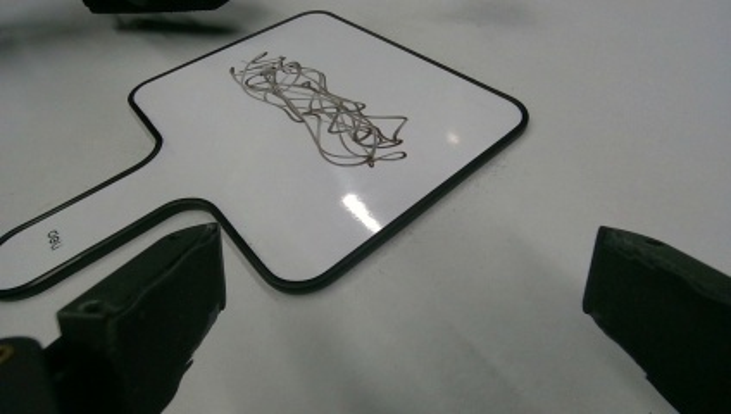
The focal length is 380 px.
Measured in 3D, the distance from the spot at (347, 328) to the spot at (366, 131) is 10.5 centimeters.
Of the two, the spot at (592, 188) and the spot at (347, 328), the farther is the spot at (592, 188).
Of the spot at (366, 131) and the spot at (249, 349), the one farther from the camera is the spot at (366, 131).
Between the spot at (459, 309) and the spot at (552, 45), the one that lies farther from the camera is the spot at (552, 45).
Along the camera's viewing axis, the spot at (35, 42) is 32.0 centimeters out.
